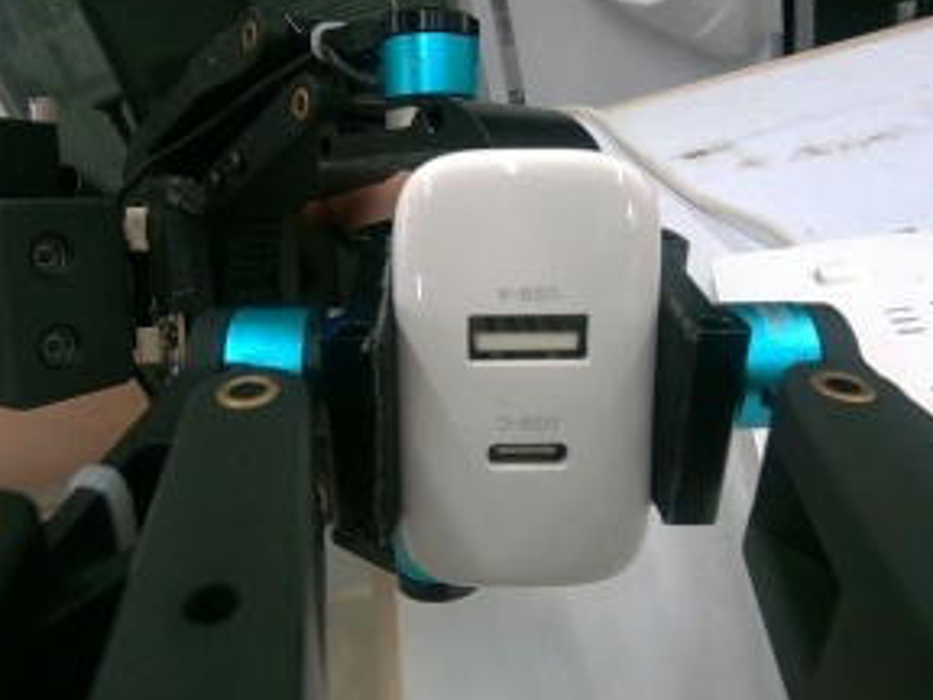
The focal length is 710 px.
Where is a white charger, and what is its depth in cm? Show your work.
Position in the image: (523, 225)
Edge pixels: (526, 150), (526, 584)
Apparent size = 584 - 150 = 434 px
Physical size ≈ 5.9 cm
Distance from the camera = focal length · physical size / apparent size = 710 · 5.9 / 434 = 9.7 cm
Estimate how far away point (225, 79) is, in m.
0.132
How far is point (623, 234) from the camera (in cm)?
9.3
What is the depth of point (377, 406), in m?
0.088
